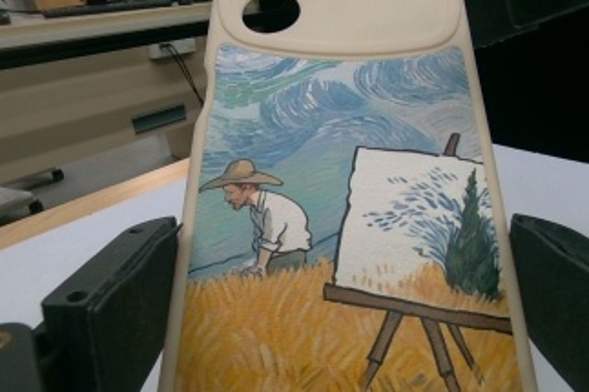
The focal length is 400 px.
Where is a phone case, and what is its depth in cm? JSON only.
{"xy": [347, 329], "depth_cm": 7.8}
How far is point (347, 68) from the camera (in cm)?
10.0
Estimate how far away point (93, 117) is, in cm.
132.7
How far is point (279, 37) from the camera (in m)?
0.104
